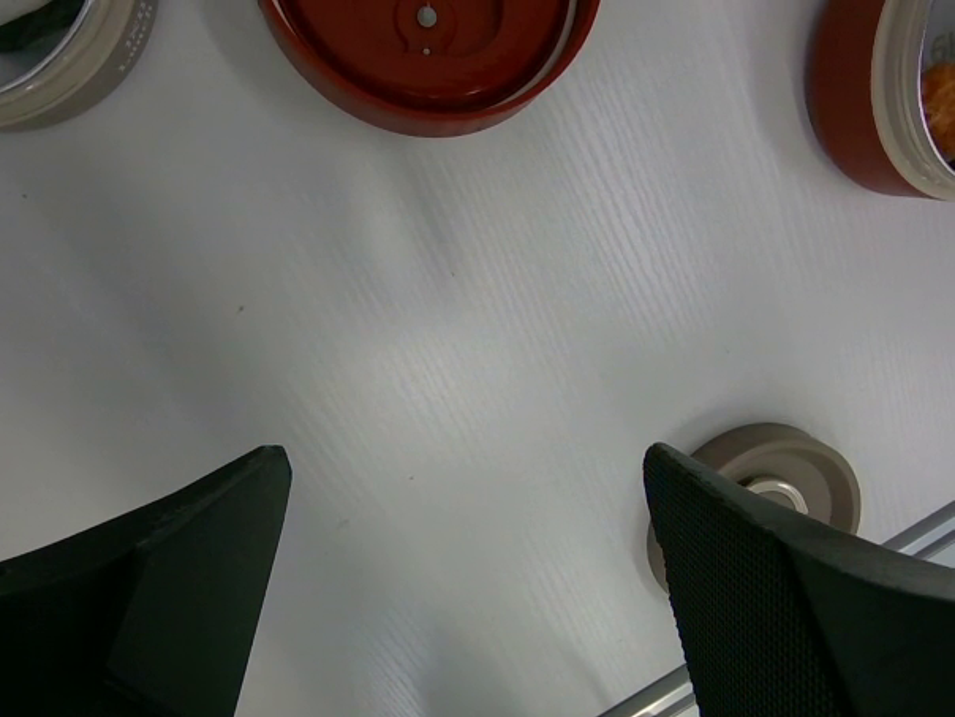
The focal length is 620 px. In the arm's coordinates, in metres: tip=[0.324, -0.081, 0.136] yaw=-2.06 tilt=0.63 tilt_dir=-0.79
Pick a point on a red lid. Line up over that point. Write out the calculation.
Red lid: at (419, 67)
Where the gripper would land: (404, 351)
Gap right in the image ≈ 0.005 m
Gap up in the image ≈ 0.103 m
Image right, in the arm's axes = (cos(yaw), sin(yaw)) = (cos(-2.06), sin(-2.06)) = (-0.470, -0.883)
Image up, in the arm's axes = (-sin(yaw), cos(yaw)) = (0.883, -0.470)
Move = gap right · image right + gap up · image up = 0.005 · (-0.470, -0.883) + 0.103 · (0.883, -0.470) = (0.089, -0.053) m
Goal = tip + move = (0.324, -0.081) + (0.089, -0.053) = (0.413, -0.134) m
Length of the move = √(0.089² + (-0.053)²) = 0.104 m
Lined up before moving (within 0.02 m)? 0.104 ≥ 0.02, so no
